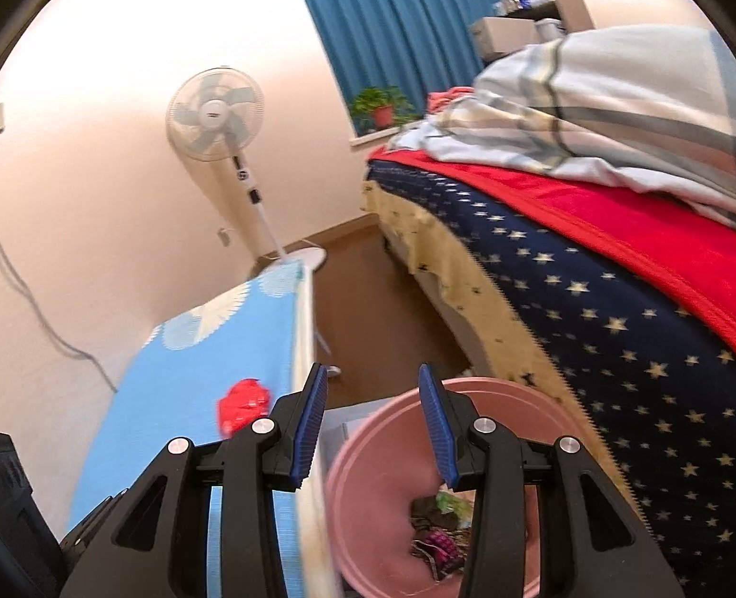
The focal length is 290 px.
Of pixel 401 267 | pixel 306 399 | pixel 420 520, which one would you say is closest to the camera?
pixel 306 399

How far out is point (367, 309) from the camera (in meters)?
1.01

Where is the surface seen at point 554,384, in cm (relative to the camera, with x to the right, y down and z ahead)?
(17.1, 7.8, 22.1)

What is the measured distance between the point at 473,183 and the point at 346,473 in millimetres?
354

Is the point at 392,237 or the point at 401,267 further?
the point at 401,267

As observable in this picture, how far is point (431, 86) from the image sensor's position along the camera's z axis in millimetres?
1730

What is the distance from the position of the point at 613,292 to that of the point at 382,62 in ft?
7.49

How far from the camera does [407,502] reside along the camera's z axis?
361 mm

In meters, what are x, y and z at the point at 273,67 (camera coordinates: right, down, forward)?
(-0.486, -1.183, 1.092)

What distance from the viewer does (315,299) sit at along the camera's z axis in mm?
1197

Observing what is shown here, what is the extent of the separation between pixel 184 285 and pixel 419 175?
80.9 cm

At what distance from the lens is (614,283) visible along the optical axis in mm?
135

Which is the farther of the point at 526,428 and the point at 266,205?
the point at 266,205

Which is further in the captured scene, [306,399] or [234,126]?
[234,126]

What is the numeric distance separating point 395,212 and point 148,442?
72.5cm

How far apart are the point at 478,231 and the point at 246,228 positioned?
151.4 cm

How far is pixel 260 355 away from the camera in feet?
1.27

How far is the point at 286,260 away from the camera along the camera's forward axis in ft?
4.72

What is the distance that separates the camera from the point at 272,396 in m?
0.31

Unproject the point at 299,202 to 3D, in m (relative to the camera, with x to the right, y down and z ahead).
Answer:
(-0.373, -0.522, 1.503)

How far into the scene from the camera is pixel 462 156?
39.8 centimetres

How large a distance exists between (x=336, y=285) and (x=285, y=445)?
1150 millimetres

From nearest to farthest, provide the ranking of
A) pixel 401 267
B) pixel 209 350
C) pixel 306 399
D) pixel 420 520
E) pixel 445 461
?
1. pixel 445 461
2. pixel 306 399
3. pixel 420 520
4. pixel 209 350
5. pixel 401 267
